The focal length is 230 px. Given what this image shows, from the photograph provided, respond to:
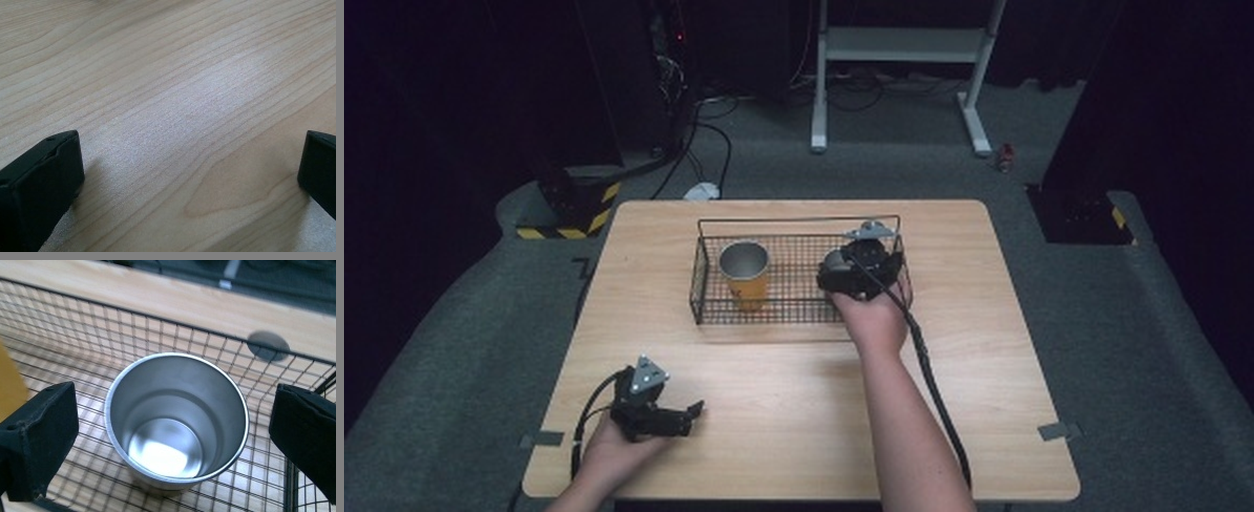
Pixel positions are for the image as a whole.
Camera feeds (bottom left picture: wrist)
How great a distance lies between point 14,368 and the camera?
7.19 inches

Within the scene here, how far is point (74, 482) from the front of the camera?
179 mm

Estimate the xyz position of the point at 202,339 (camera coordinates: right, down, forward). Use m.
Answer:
(0.040, -0.056, 0.275)

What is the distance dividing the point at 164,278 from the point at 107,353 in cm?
16.3

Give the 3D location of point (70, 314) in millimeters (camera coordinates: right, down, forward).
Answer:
(-126, -93, 285)

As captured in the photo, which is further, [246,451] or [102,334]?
[102,334]

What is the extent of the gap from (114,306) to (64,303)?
0.15m

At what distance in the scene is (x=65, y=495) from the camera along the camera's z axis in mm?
174

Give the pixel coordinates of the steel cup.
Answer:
(176,420)

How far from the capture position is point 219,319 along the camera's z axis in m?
0.30

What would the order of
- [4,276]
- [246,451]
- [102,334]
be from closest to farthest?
1. [246,451]
2. [102,334]
3. [4,276]

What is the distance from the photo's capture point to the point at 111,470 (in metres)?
0.18

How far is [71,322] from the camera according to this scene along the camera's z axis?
27.5cm

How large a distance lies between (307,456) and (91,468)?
160 mm

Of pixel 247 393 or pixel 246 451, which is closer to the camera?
pixel 246 451

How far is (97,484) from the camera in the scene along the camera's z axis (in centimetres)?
17.9

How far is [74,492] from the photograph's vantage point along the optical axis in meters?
0.17

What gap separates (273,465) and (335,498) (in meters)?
0.14
